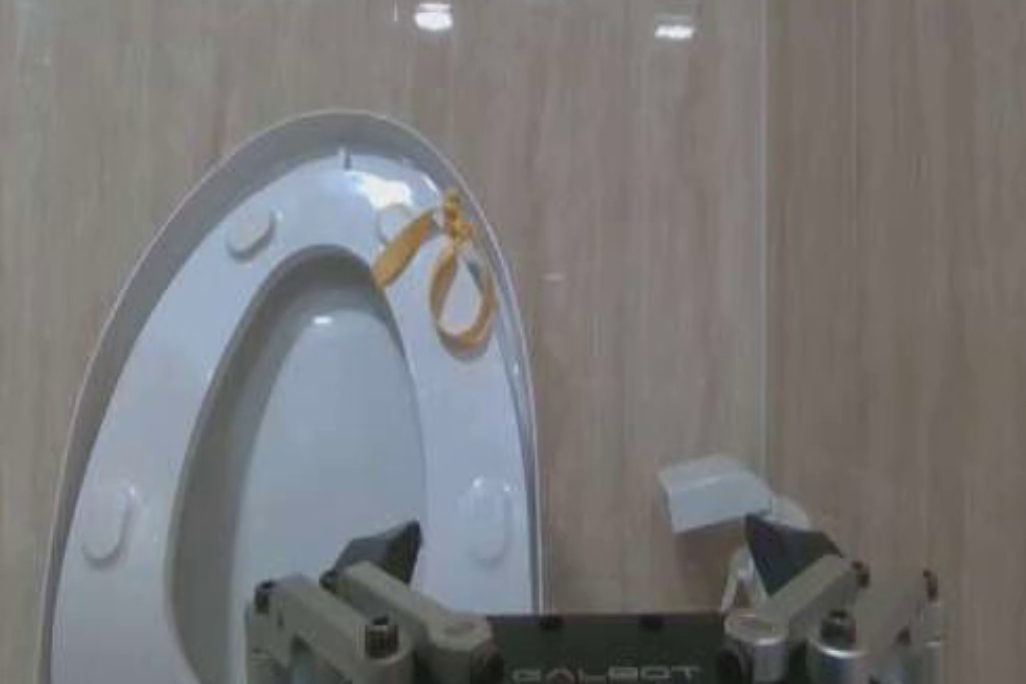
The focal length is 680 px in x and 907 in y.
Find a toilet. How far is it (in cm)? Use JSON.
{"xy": [286, 405], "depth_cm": 60.7}
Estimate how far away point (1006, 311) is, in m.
0.403
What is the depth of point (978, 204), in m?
0.433
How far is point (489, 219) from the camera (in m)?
0.860
